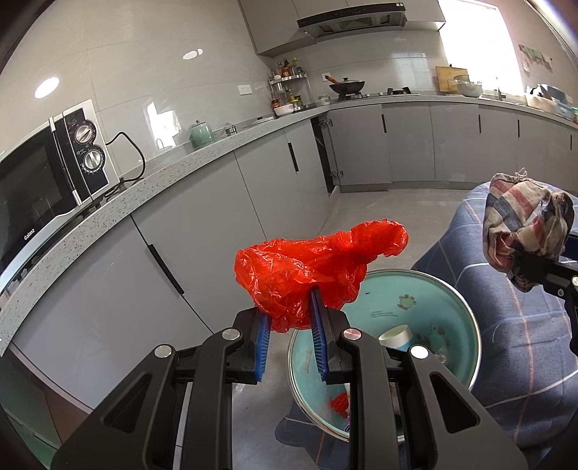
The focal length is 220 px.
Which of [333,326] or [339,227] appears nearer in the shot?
[333,326]

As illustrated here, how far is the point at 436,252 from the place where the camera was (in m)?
0.31

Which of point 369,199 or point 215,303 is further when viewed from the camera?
point 369,199

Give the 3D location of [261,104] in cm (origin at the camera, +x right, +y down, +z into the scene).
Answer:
(-25.2, -116.3, 170.0)

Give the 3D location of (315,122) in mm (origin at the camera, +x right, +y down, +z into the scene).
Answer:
(202, -909, 1599)

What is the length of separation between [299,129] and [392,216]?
2.743 ft

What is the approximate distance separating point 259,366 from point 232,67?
1.91 m

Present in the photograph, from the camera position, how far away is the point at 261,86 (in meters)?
1.69

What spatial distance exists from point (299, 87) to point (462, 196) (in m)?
1.85

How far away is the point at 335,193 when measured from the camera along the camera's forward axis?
177.7cm

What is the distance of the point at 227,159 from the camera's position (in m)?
0.62

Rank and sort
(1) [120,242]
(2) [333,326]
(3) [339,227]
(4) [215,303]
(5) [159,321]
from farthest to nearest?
(3) [339,227] > (4) [215,303] > (5) [159,321] > (1) [120,242] > (2) [333,326]

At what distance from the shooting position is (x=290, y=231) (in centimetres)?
101.4

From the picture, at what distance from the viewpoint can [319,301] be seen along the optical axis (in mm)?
94

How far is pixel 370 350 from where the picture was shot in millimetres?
66

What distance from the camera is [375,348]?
0.07 meters

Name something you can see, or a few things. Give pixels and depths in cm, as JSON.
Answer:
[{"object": "crumpled red plastic bag", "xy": [310, 267], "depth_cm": 11.2}, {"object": "bin", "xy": [466, 325], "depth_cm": 17.6}]

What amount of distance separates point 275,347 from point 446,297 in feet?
2.53
